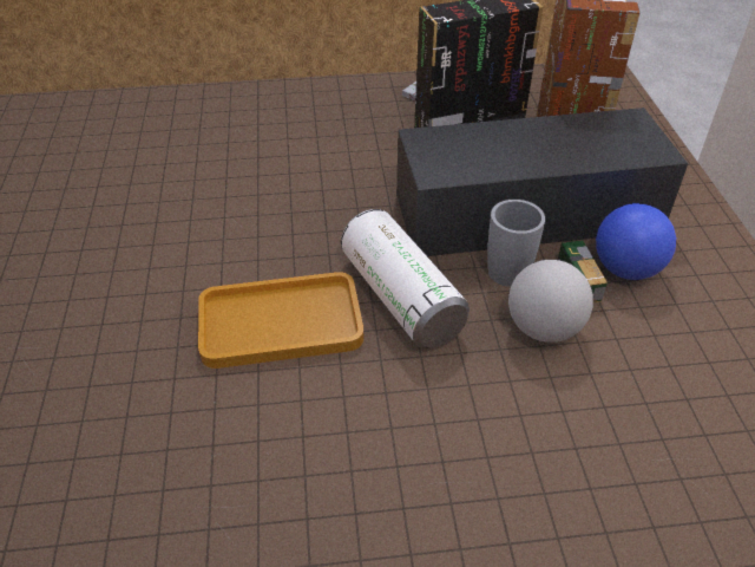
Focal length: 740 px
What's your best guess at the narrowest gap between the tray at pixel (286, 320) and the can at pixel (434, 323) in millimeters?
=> 8
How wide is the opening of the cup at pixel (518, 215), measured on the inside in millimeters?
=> 39
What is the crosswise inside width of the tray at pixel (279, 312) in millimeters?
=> 73
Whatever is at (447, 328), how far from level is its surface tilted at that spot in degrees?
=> 90
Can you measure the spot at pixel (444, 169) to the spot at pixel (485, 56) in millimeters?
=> 162
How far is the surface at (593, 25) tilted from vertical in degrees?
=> 0
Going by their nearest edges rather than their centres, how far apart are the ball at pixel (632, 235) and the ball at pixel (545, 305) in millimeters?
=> 47
